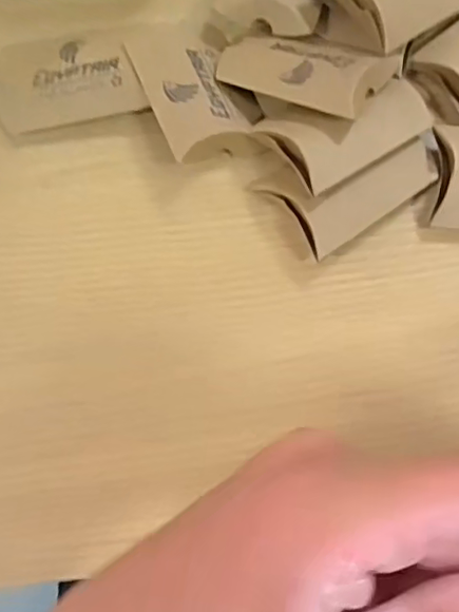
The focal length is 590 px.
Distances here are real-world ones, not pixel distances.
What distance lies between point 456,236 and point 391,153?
0.180ft

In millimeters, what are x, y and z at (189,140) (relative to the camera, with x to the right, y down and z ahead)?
(-20, -84, 311)

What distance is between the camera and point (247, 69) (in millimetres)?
321

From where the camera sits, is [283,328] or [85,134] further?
[85,134]

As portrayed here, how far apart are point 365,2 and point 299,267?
139 millimetres

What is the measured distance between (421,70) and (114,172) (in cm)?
17.7

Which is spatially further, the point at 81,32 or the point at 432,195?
the point at 81,32

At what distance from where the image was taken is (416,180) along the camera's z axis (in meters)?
0.308

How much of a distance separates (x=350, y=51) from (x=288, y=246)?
0.347 ft

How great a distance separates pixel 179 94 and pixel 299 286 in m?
0.119

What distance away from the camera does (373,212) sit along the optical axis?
30.2 centimetres

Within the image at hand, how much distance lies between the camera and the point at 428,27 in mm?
331

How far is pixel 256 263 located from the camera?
310 millimetres

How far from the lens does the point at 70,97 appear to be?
0.335 meters

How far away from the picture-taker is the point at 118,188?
13.06 inches

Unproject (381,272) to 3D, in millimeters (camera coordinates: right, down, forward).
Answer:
(78, -17, 303)

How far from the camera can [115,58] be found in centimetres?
33.4

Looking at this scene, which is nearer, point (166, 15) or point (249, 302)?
point (249, 302)

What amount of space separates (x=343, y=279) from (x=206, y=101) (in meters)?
0.117

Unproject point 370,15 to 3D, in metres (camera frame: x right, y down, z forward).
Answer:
(0.073, -0.148, 0.308)

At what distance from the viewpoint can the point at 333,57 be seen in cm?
31.2
